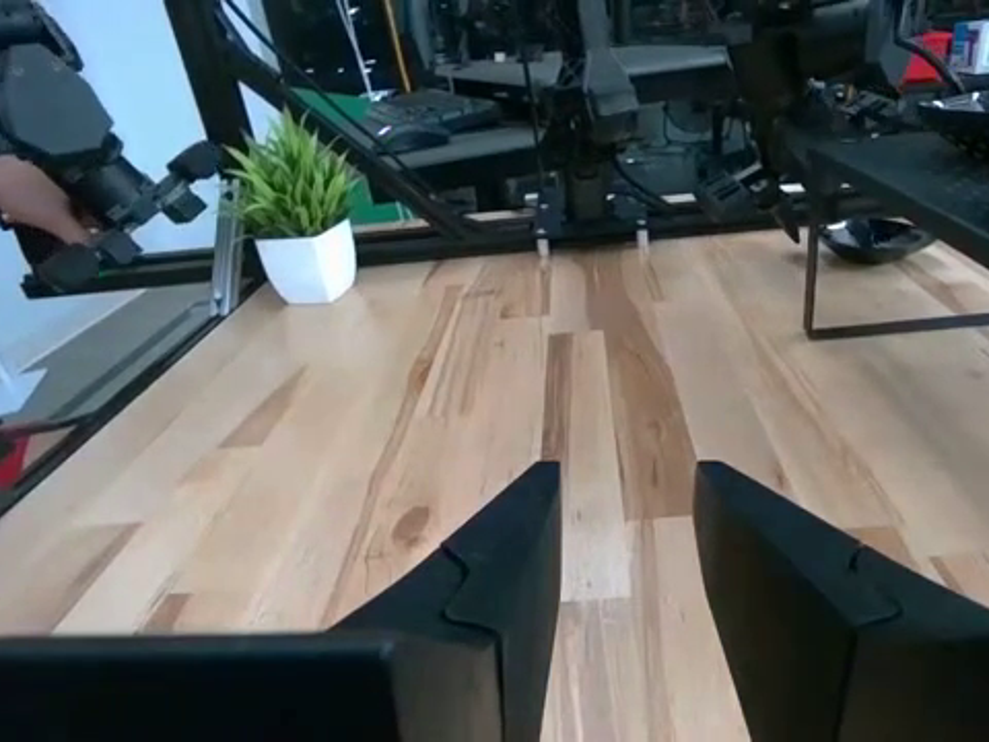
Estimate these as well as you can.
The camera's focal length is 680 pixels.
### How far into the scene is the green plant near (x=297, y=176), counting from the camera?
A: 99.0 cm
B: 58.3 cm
B

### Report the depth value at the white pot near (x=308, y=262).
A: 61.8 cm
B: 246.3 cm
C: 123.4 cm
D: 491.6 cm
A

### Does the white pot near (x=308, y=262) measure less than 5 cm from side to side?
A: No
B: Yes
A

